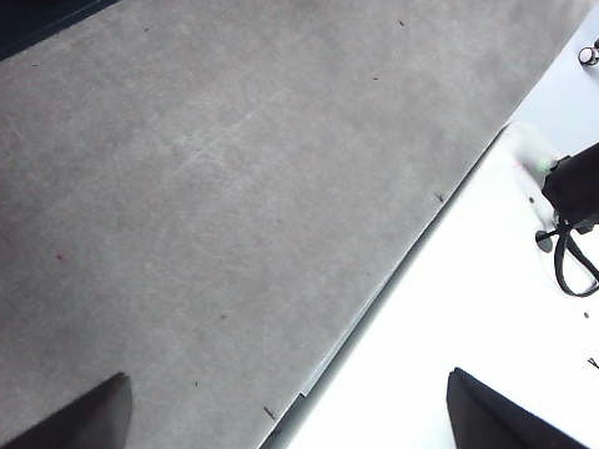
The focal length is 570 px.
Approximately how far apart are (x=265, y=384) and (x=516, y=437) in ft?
0.796

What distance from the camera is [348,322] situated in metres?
0.361

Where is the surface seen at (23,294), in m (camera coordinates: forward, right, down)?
(0.275, -0.135, 0.035)

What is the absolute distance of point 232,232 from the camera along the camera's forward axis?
1.128 feet

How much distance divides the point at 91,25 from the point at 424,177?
10.04 inches

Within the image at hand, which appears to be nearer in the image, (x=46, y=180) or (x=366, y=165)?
(x=46, y=180)

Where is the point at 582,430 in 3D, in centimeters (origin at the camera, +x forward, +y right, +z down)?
(42.4, 21.2, 15.5)

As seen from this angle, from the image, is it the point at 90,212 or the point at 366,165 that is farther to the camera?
the point at 366,165

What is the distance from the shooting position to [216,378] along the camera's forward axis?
12.07 inches

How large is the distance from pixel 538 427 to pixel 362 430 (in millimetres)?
261

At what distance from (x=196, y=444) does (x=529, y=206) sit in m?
0.344

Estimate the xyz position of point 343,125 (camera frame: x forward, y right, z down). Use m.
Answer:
(0.421, 0.033, -0.073)

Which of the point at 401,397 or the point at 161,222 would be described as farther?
the point at 401,397

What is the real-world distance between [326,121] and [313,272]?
0.117m

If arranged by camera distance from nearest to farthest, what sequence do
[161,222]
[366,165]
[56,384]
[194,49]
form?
[56,384]
[161,222]
[194,49]
[366,165]

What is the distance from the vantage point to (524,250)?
0.466 metres

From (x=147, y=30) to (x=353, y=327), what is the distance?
23.1cm

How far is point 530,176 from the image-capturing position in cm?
50.4

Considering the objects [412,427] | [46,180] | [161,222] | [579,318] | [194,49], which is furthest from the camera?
[579,318]

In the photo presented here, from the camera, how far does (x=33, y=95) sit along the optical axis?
31.5 centimetres

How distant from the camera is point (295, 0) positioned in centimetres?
44.2

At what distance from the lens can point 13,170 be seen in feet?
0.966

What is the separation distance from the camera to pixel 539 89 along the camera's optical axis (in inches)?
22.39
